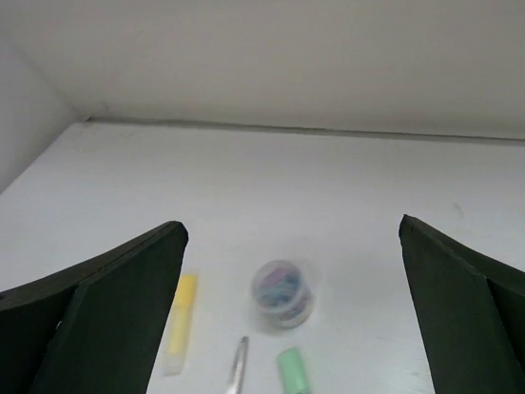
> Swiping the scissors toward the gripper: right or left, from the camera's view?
Right
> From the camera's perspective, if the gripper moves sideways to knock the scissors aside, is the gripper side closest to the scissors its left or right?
Left
